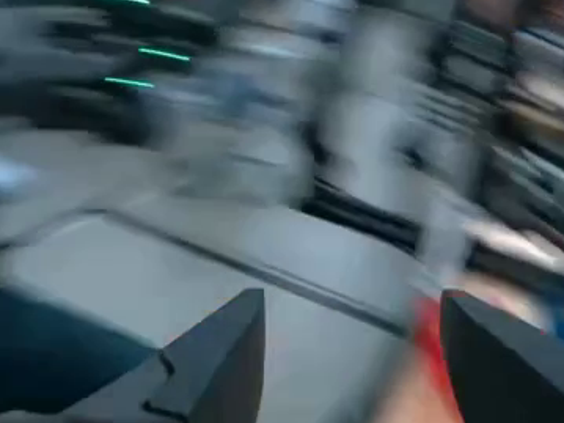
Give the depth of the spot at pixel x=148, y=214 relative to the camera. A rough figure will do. 2.5 m.
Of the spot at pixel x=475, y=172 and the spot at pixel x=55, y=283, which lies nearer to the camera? The spot at pixel x=475, y=172.
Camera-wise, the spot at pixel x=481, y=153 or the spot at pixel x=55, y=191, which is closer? The spot at pixel x=481, y=153.
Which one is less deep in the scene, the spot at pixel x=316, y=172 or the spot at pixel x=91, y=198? The spot at pixel x=316, y=172.
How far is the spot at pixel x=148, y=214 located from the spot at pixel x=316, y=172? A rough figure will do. 1.8 m.
